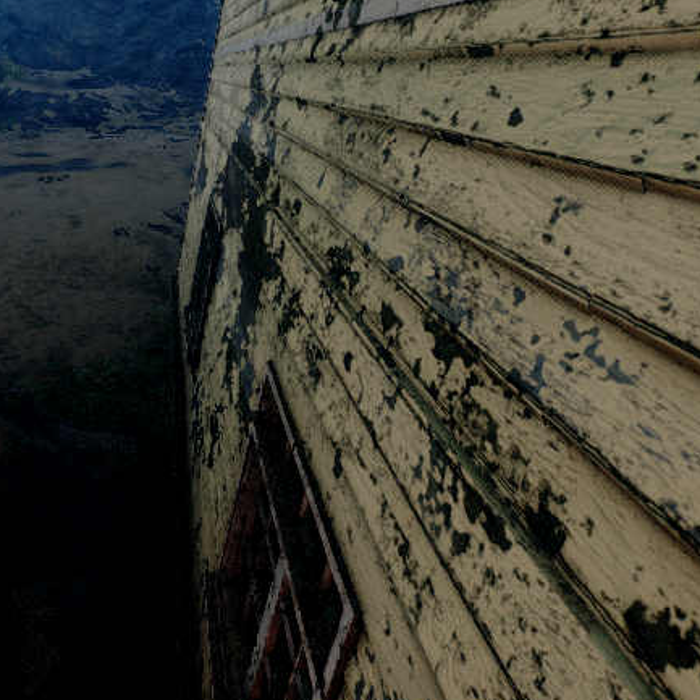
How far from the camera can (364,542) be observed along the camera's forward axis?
158 centimetres

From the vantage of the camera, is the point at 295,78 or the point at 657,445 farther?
the point at 295,78

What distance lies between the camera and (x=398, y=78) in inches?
63.0

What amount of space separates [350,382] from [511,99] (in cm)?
100

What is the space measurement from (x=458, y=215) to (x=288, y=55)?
246 centimetres

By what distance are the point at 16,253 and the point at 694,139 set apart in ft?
42.9

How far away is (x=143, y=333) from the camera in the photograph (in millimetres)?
9682

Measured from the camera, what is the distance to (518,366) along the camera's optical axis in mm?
1005

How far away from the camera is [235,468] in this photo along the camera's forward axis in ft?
10.6

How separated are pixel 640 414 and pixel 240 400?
9.23 feet

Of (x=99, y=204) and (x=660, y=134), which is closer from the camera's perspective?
(x=660, y=134)

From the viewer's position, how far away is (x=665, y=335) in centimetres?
73

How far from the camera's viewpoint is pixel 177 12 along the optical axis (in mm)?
28401

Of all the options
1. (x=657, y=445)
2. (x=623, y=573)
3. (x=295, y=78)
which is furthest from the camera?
(x=295, y=78)

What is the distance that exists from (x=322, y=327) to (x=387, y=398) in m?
0.62

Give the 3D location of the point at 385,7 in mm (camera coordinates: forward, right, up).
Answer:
(1704, 128, 1225)

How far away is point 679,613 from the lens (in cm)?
73

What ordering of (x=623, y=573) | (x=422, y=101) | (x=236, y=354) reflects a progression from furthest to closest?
1. (x=236, y=354)
2. (x=422, y=101)
3. (x=623, y=573)

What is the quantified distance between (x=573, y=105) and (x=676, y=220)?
0.32 m

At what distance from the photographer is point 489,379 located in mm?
1109

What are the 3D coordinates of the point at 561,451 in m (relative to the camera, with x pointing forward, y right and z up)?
(0.92, 0.37, -0.17)

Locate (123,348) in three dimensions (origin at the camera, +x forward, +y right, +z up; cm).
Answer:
(905, -389, 8)

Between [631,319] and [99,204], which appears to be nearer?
[631,319]
